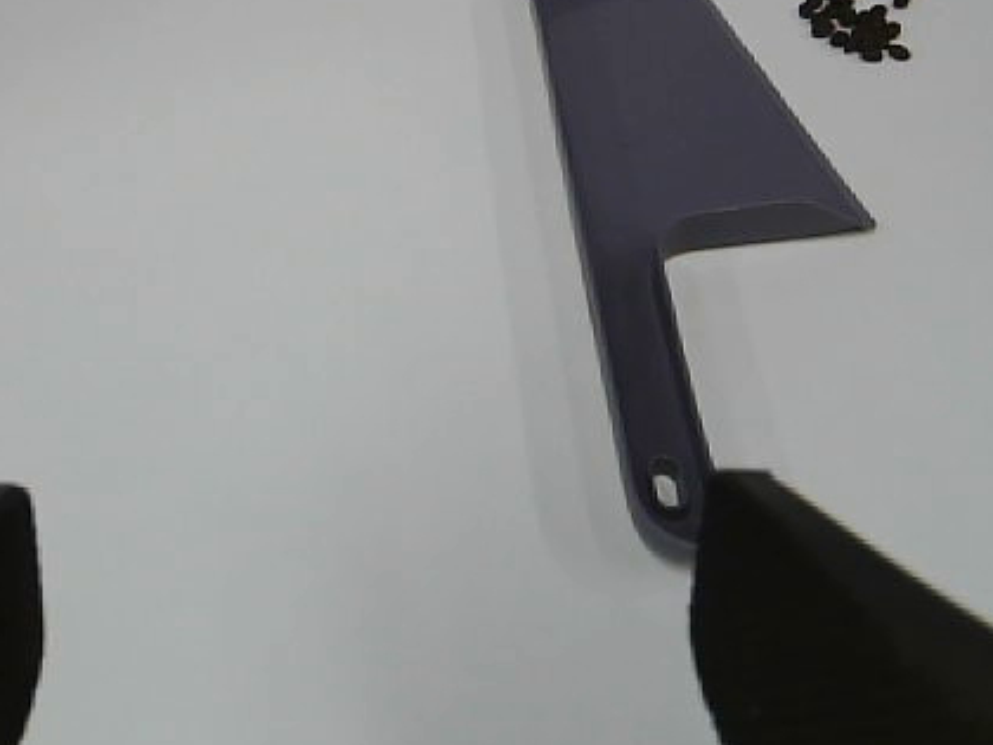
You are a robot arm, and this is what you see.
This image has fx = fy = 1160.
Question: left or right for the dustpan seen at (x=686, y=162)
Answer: Right.

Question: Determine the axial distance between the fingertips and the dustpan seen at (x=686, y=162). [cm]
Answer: 37.0 centimetres.

